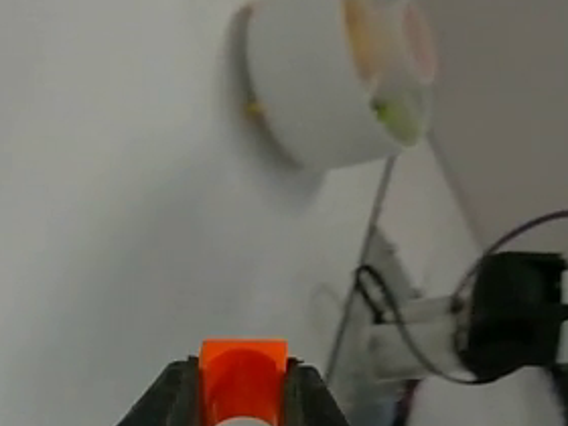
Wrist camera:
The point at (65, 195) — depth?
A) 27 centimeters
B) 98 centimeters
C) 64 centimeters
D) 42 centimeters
D
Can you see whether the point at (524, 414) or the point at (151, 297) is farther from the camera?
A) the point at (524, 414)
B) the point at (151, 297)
A
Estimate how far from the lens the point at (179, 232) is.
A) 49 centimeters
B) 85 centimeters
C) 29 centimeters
A
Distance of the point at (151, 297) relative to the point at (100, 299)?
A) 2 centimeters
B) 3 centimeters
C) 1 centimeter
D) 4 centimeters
D
